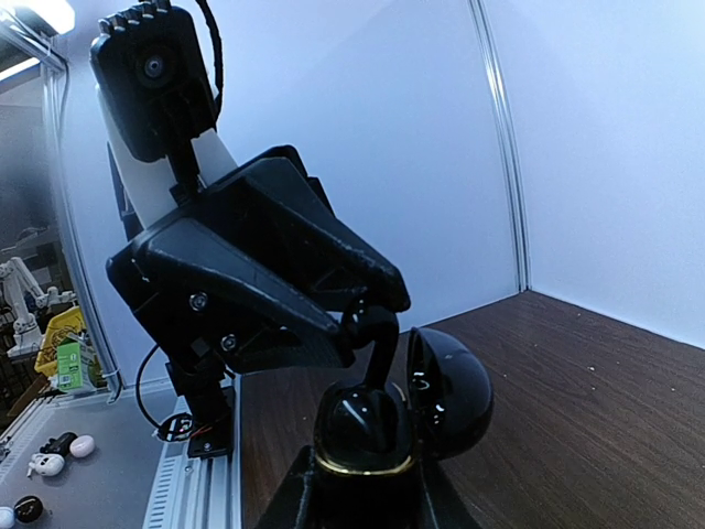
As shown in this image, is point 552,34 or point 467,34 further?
point 467,34

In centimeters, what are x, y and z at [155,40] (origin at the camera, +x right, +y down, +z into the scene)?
(-6.6, -7.2, 9.5)

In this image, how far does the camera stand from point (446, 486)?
7.1 cm

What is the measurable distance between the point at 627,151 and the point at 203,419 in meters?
0.855

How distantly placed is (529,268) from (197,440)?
837mm

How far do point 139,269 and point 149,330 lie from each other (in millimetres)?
26

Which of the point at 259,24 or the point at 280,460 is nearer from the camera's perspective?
the point at 280,460

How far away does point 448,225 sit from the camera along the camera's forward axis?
84.4 centimetres

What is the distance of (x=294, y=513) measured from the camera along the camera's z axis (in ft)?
0.209

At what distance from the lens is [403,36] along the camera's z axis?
0.747m

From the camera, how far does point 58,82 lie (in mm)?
548

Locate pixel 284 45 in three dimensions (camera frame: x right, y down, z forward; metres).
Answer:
(-0.152, -0.452, 0.681)

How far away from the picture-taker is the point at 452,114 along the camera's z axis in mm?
807

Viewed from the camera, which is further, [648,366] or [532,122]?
[532,122]

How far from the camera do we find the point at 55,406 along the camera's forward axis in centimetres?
61.7

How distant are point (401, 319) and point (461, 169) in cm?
37.4

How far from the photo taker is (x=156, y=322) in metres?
0.138
